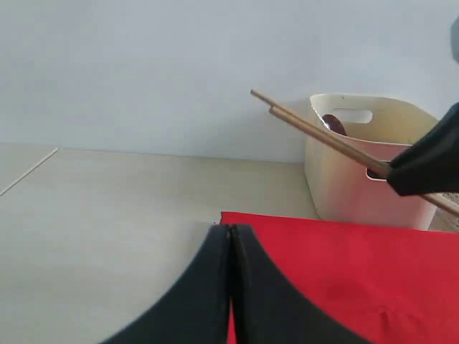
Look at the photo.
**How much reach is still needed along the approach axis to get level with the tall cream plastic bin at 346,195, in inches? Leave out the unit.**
12.4

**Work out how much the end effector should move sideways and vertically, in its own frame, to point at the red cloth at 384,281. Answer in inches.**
right 6.7; down 7.6

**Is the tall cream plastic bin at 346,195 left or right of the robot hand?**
right

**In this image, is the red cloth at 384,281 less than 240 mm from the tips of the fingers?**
No

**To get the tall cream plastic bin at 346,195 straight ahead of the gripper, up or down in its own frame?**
down

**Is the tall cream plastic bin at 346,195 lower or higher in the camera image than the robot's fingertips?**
Higher

